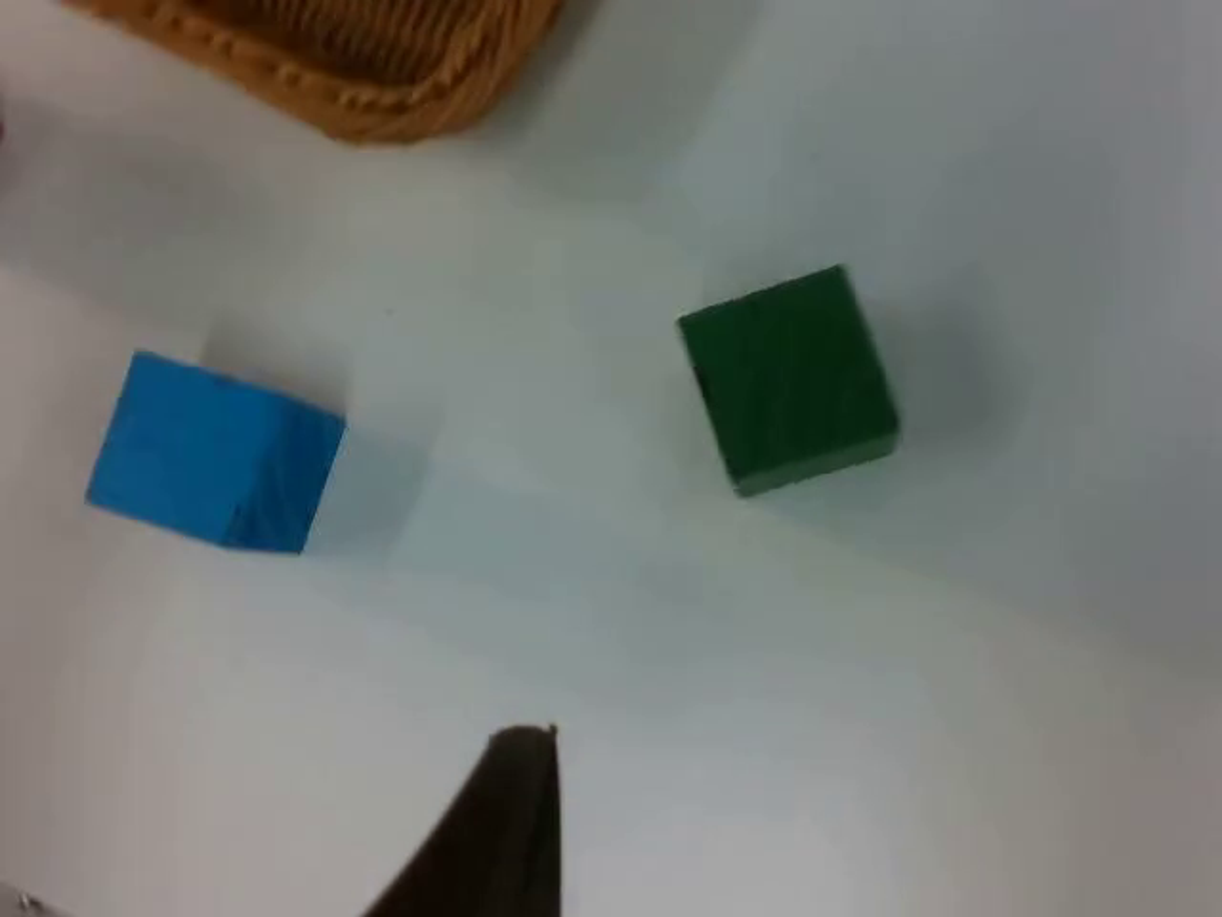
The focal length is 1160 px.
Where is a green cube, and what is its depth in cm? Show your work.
Location: (787, 379)
Edge pixels: (707, 410), (879, 354)
Size in pixels = √((879 - 707)² + (410 - 354)²) = 181 px
Physical size ≈ 4.8 cm
Distance = focal length × physical size / size in pixels = 1160 × 4.8 / 181 = 30.8 cm
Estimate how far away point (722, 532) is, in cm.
36.1
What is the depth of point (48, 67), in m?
0.422
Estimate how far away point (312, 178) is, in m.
0.399
